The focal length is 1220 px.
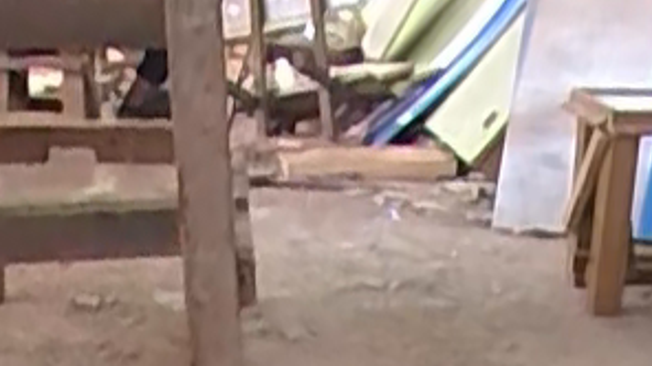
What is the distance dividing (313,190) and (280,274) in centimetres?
67.6

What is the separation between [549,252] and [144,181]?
2.381ft

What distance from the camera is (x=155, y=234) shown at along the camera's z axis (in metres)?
1.313

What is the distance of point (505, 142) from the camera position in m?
2.550

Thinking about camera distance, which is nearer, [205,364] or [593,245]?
[205,364]

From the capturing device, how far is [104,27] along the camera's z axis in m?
1.442

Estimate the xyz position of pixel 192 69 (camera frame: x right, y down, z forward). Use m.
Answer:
(-0.144, -0.123, 1.331)

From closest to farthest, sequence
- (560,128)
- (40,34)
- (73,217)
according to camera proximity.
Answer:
(73,217) → (40,34) → (560,128)

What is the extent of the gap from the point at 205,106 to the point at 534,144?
4.262ft

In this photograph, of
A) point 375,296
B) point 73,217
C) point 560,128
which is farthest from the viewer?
point 560,128

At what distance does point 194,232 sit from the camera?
4.505 feet

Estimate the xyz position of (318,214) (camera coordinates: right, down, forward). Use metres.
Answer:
(-0.016, 0.068, 2.619)

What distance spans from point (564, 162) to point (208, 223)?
125.5 centimetres

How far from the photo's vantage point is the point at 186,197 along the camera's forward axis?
136.5 cm

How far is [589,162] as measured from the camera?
74.50 inches

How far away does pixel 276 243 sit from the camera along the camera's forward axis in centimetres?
207.4

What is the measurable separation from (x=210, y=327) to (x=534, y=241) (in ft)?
3.308

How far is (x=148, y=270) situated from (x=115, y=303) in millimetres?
117

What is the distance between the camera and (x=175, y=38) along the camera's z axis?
1.338 meters

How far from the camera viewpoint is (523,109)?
2.589 m

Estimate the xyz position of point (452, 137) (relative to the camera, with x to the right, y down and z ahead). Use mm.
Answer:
(289, -103, 2788)

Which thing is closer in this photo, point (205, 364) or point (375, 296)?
point (205, 364)

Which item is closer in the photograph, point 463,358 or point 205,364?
point 205,364
